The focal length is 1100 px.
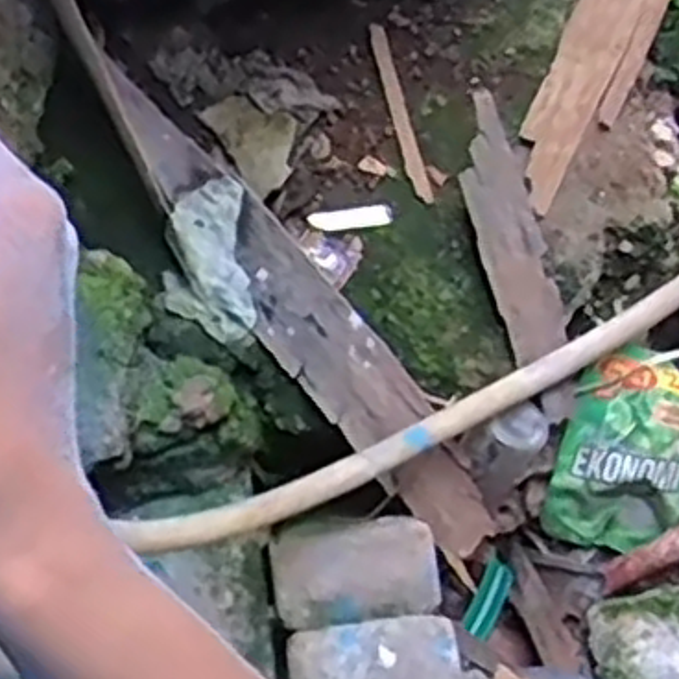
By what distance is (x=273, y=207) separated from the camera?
0.757 meters

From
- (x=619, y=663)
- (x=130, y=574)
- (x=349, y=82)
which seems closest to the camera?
(x=130, y=574)

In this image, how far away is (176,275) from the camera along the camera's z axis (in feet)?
2.403

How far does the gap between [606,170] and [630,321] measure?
108 mm

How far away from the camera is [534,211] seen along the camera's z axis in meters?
0.746

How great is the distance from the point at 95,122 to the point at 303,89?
0.150 metres

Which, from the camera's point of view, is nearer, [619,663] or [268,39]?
[619,663]

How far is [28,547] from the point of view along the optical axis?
0.861 ft

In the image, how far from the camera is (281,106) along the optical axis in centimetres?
77.0

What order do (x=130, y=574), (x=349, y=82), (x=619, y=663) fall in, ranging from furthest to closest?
(x=349, y=82), (x=619, y=663), (x=130, y=574)

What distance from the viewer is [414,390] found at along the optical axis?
732mm

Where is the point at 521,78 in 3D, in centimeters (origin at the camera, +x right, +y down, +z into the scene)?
(13.1, -18.8, 77.7)

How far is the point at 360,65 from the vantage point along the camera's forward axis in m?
0.798

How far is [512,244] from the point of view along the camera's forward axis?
736 mm

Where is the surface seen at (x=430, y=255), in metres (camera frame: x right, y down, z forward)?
(0.063, -0.058, 0.752)

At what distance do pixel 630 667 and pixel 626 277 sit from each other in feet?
0.852

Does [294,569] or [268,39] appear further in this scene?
[268,39]

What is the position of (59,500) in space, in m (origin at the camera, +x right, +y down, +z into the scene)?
(-0.066, 0.038, 0.266)

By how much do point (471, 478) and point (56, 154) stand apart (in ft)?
1.170

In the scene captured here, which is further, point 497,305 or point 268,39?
point 268,39

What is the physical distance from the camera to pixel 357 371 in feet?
2.393

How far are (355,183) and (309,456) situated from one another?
192 millimetres

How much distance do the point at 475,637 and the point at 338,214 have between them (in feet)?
1.056
